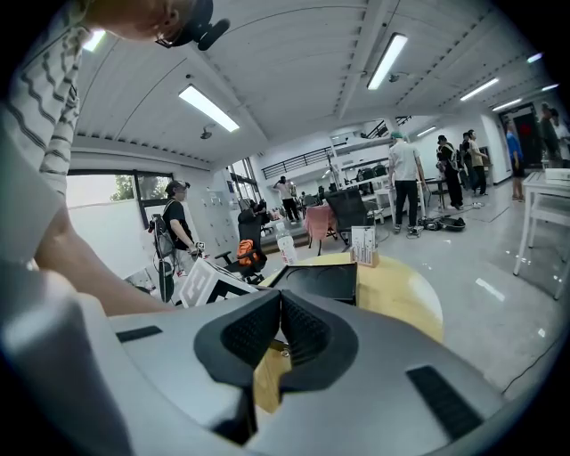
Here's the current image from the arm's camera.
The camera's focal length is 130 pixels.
Question: Is the spot at (x=344, y=263) more than 0.8 m from where the picture was taken?
[1] No
[2] Yes
Answer: [1]

Question: Give the 3D distance separating the spot at (x=253, y=183) and the spot at (x=304, y=141).
[1] 2.402 m
[2] 1.244 m
[3] 0.333 m
[4] 0.644 m
Answer: [1]

Question: How far would I have to move to get from the spot at (x=381, y=303) to the spot at (x=403, y=285) in a straight line?
[1] 0.432 m
[2] 0.089 m
[3] 0.197 m
[4] 0.041 m
Answer: [2]

Question: Between the spot at (x=381, y=303) and the spot at (x=253, y=183), which is at greater depth?
[1] the spot at (x=253, y=183)
[2] the spot at (x=381, y=303)
Answer: [1]

Question: What depth would a depth sensor at the camera report for the spot at (x=304, y=141)?
[1] 0.745 m
[2] 1.346 m
[3] 2.433 m
[4] 4.397 m
Answer: [4]

Question: Does the spot at (x=273, y=245) sit beyond the 1.5 m mark from the camera?
[1] Yes
[2] No
Answer: [1]

